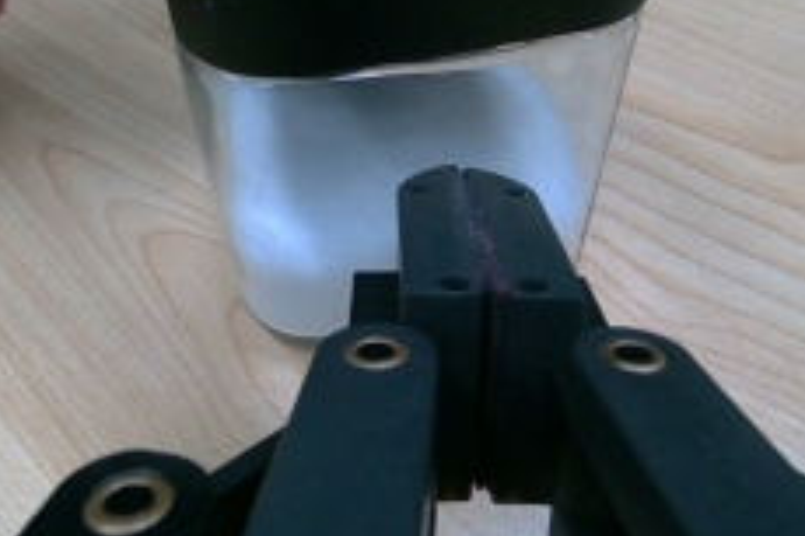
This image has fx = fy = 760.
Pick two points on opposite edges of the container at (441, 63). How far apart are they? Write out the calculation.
Real size ~ 6.8 cm
Edge pixels: (183, 63), (628, 63)
Size in the image = 628 - 183 = 445 px
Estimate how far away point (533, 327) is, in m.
0.08
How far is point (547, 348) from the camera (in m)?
0.08
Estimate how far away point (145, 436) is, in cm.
13.7
